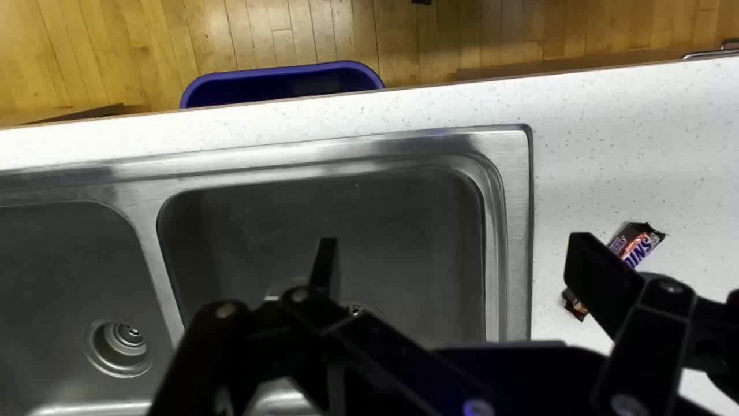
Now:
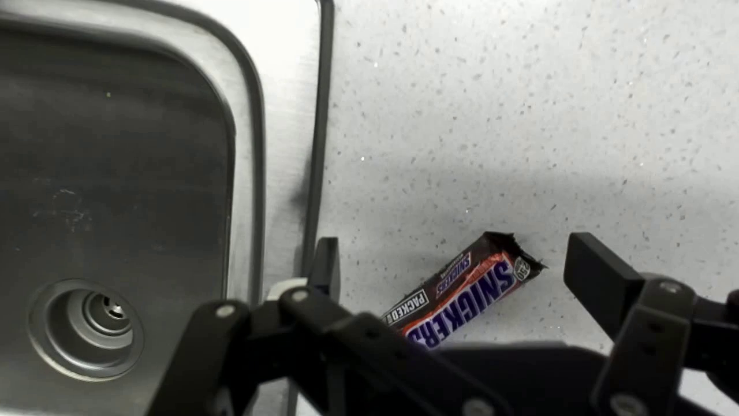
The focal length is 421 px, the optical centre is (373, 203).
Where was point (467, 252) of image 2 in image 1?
[622, 235]
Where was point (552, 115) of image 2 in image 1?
[656, 155]
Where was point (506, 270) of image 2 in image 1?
[647, 241]
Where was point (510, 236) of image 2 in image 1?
[646, 223]
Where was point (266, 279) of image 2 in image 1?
[508, 272]
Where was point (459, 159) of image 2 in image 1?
[607, 188]
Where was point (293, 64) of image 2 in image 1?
[514, 162]
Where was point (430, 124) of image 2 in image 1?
[589, 174]
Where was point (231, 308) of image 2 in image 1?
on the gripper
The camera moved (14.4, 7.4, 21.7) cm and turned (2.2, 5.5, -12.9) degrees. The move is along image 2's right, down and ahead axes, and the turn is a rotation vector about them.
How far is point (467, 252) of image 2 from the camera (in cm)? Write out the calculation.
Same point in image 1: (622, 235)
Lens distortion: small
With the camera's turn undone = (622, 235) rotated by (-2.2, -5.5, 12.9) degrees = (557, 297)
Disparity in x = 557 - 467 = 90 px
Pixels from centre = 557 - 373 = 184 px
Depth = (focal length · move right - pixels from centre · move ahead) / disparity = (421 · 14.4 - 184 · 21.7) / 90 = (6062.4 - 3992.8) / 90 = 2069.6 / 90 = 23.0 cm
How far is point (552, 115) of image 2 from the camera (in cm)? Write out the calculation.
Same point in image 1: (656, 155)
Lens distortion: small
With the camera's turn undone = (656, 155) rotated by (-2.2, -5.5, 12.9) degrees = (602, 230)
Disparity in y = 230 - 115 = 115 px
Pixels from centre = 230 - 203 = 27 px
Depth = (focal length · move down - pixels from centre · move ahead) / disparity = (421 · 7.4 - 27 · 21.7) / 115 = (3115.4 - 585.9) / 115 = 2529.5 / 115 = 22.0 cm
